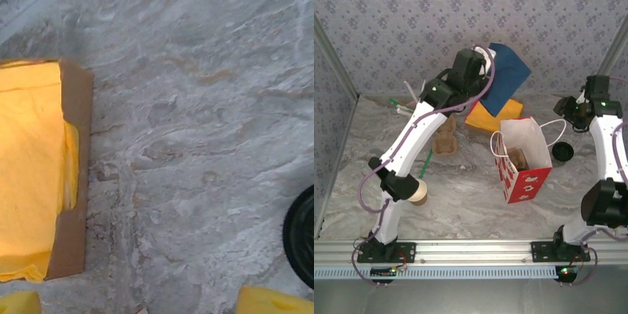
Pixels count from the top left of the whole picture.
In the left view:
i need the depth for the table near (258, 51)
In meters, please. ~0.333 m
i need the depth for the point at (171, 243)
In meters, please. ~0.341 m
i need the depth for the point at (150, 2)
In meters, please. ~0.381 m
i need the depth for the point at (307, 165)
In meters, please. ~0.307 m
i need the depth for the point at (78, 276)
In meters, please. ~0.373 m
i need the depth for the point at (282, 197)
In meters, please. ~0.311 m
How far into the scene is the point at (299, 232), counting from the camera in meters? ~0.282 m
